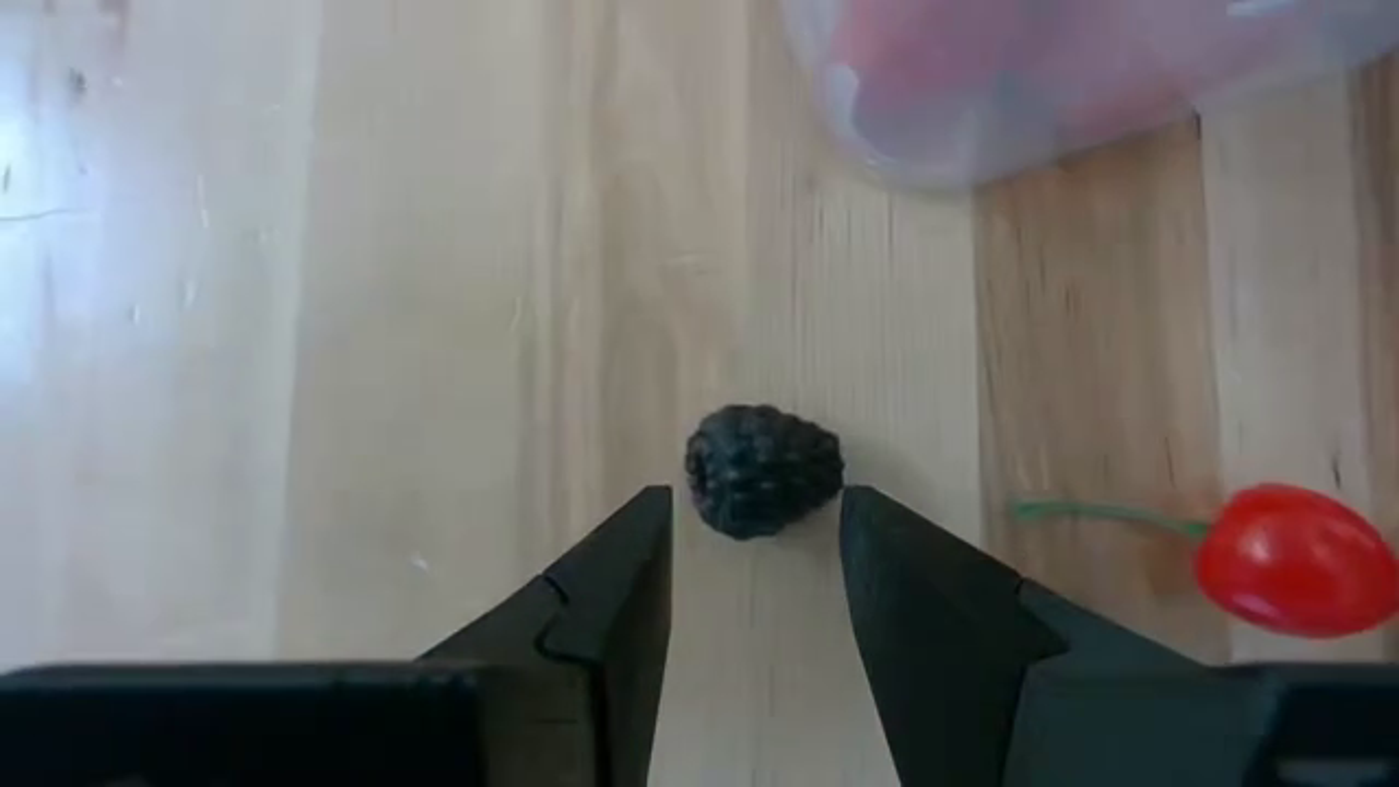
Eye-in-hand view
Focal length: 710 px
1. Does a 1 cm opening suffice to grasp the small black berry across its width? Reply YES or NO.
NO.
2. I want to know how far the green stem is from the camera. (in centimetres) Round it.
13
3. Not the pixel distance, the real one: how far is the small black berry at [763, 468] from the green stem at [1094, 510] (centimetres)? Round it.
6
